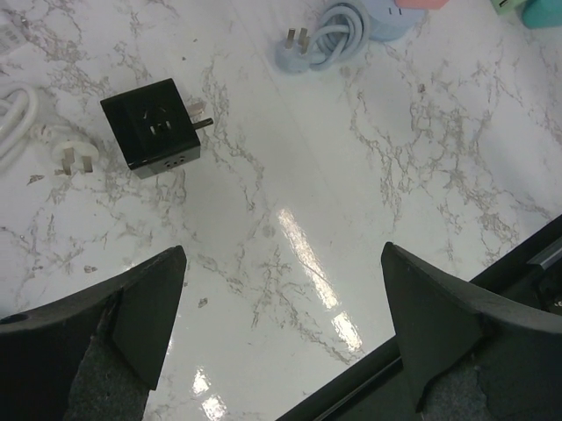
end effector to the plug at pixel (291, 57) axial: 25.0 cm
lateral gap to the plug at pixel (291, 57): 0.8 cm right
